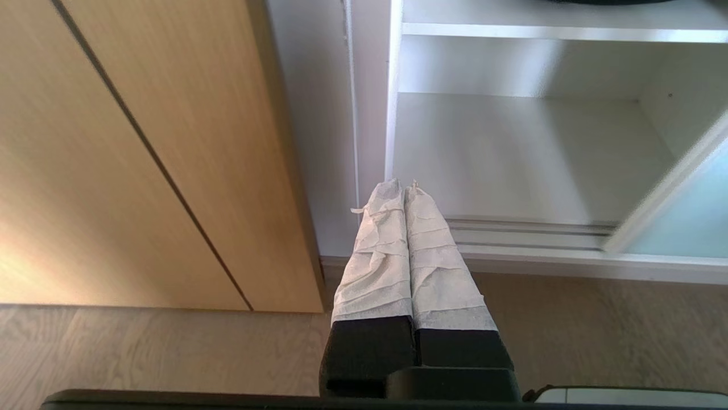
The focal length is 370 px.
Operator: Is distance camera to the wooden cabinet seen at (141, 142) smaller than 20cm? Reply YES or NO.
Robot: NO
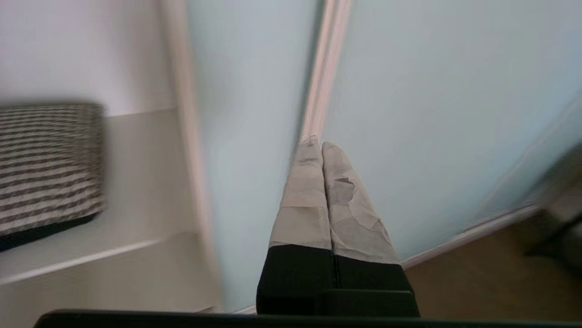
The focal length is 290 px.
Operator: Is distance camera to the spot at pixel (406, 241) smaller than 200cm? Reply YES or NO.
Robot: YES
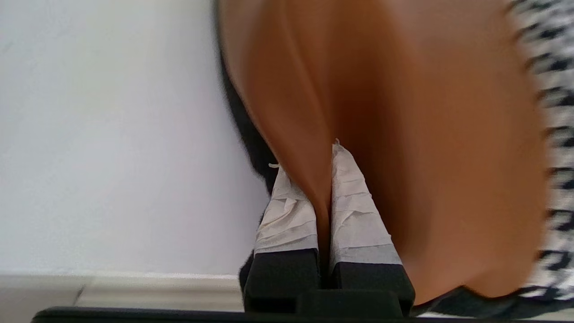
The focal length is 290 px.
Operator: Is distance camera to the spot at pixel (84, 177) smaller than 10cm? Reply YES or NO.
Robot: NO
